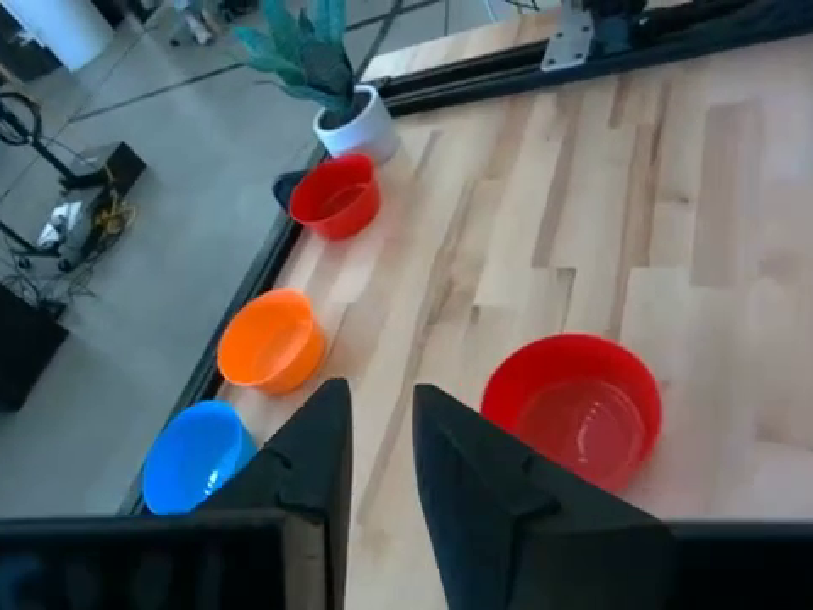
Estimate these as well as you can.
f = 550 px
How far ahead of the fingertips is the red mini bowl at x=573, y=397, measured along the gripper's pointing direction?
10.9 inches.

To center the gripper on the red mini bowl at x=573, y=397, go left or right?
Right.

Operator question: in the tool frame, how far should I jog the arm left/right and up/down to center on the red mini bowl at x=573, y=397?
6.8 inches to the right, then 6.0 inches down.

